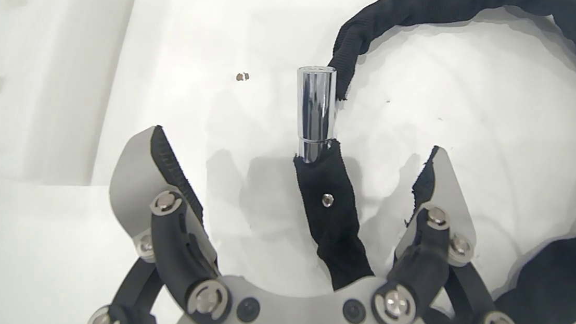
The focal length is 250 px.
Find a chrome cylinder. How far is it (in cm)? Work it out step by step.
Pixel: (318, 110)
Opposite edges: (316, 66), (316, 160)
Size in pixels = 160 - 66 = 94 px
True size ≈ 4.5 cm
Depth = focal length × true size / size in pixels = 250 × 4.5 / 94 = 12.0 cm
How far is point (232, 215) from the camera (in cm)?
15.1
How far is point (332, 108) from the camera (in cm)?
11.9
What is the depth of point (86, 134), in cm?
17.1
